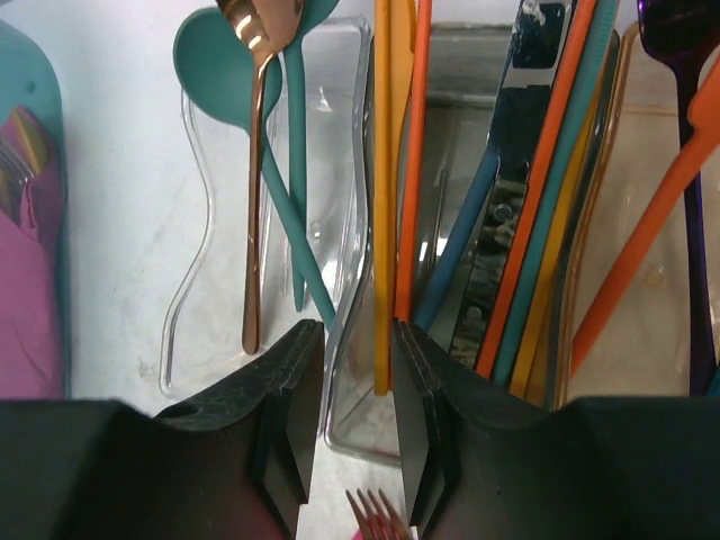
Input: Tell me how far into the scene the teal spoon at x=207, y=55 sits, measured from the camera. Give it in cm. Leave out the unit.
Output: 17.2
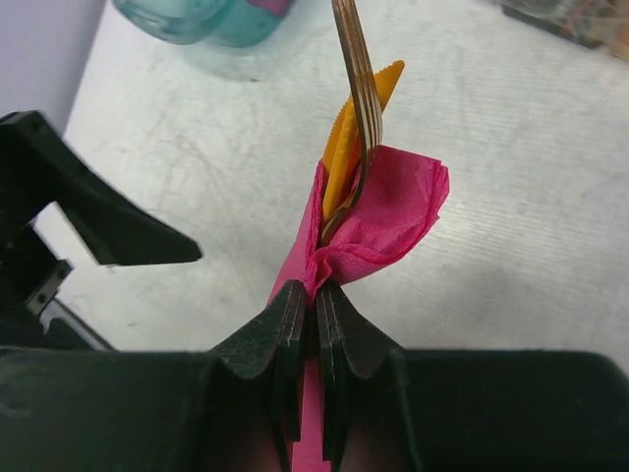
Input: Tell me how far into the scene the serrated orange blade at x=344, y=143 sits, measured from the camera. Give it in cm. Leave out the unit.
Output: 13.3
